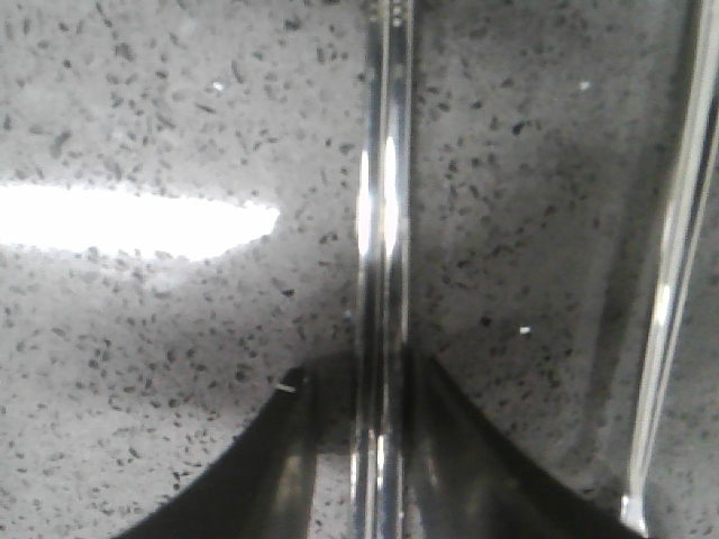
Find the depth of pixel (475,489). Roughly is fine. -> around 7 cm
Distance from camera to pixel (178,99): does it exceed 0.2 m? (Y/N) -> N
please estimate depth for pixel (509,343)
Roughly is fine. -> around 12 cm
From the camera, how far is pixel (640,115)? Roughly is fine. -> around 11 cm
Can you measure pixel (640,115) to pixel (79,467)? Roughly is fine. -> around 14 cm
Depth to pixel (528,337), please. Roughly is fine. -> around 12 cm
